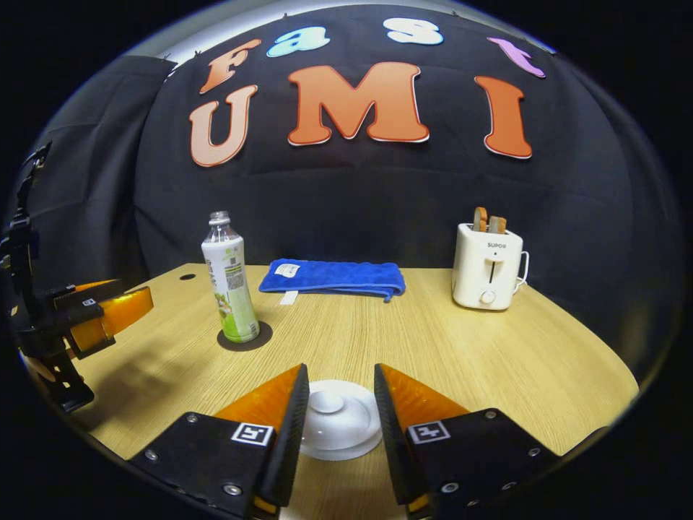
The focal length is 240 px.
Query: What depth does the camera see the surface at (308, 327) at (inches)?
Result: 15.3
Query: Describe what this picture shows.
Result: A fisheye view from a gripper shows a wooden table with a bottle, a folded blue cloth, a white toaster holding bread and a round white lidded dish, in front of a black curtain with colourful letters.
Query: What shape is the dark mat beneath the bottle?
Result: Round
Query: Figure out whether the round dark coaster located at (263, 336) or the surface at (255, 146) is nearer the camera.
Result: round dark coaster located at (263, 336)
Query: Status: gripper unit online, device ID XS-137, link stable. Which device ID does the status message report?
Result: XS-137
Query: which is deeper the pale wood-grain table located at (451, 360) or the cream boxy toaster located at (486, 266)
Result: cream boxy toaster
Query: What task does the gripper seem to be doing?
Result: Reaching for a white lidded dish
